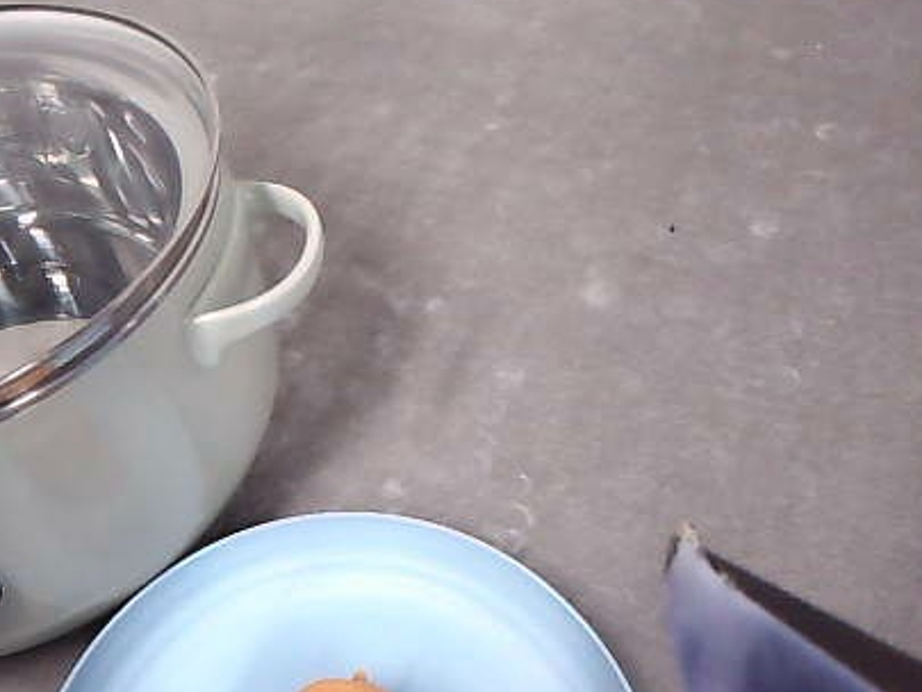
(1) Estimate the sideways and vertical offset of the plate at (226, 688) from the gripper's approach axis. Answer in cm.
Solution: left by 2.9cm / down by 16.9cm
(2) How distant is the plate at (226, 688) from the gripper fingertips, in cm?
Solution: 25.3cm
